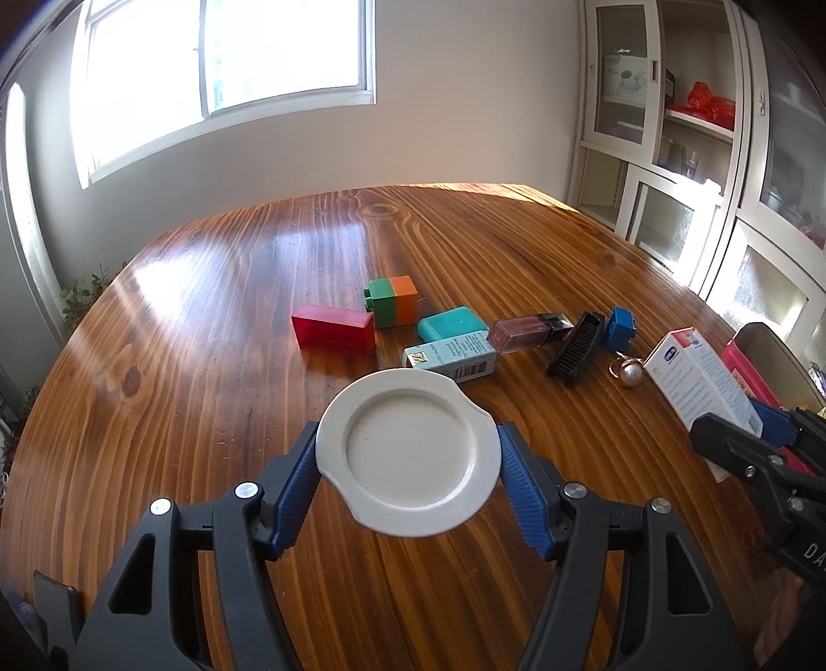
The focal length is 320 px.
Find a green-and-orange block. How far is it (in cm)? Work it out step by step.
Pixel: (392, 302)
Edge pixels: (365, 305), (419, 298)
Span in the image = √((419 − 365)² + (305 − 298)²) = 54 px
Actual span ≈ 4.4 cm
Distance = focal length × actual span / span in the image = 320 × 4.4 / 54 = 26.1 cm
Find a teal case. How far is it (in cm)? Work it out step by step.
Pixel: (451, 322)
Edge pixels: (417, 330), (480, 317)
Span in the image = √((480 − 417)² + (330 − 317)²) = 64 px
Actual span ≈ 5.3 cm
Distance = focal length × actual span / span in the image = 320 × 5.3 / 64 = 26.5 cm
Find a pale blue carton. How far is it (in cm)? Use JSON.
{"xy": [455, 355], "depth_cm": 21.3}
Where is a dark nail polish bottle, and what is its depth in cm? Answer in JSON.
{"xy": [526, 330], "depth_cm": 21.8}
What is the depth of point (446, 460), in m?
0.106
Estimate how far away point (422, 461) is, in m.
0.106
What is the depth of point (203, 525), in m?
0.061
